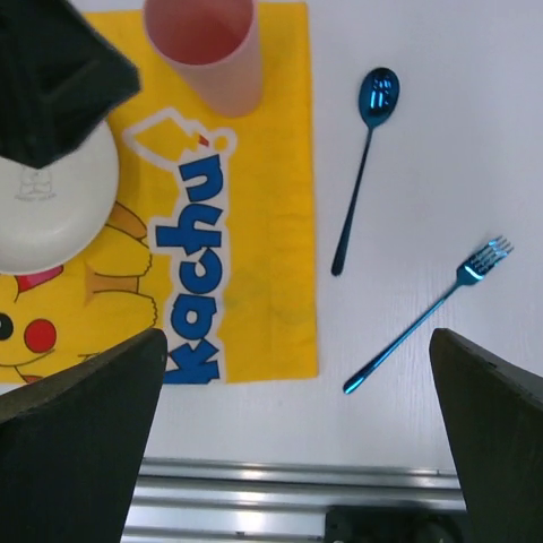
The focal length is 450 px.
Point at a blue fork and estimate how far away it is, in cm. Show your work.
Location: (472, 272)
Edges: (352, 391), (505, 239)
Size in the image = sqrt((505 - 352)^2 + (391 - 239)^2) = 216 px
Physical size: about 21.4 cm
Depth = focal length * physical size / size in the image = 450 * 21.4 / 216 = 44.6 cm
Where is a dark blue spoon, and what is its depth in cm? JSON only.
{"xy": [379, 87], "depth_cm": 42.7}
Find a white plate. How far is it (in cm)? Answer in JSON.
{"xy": [19, 220], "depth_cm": 45.5}
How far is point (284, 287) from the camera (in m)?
0.442
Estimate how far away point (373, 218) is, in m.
0.446
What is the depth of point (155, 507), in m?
0.439
